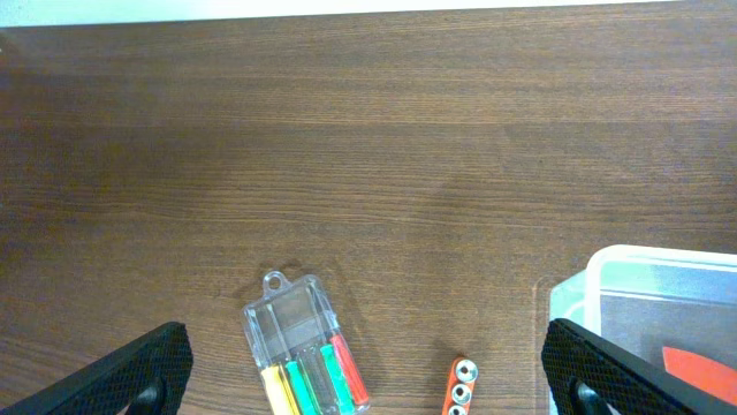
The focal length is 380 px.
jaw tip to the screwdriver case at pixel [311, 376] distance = 0.231 m
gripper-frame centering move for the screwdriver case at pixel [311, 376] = left: 0.046 m, then down: 0.179 m
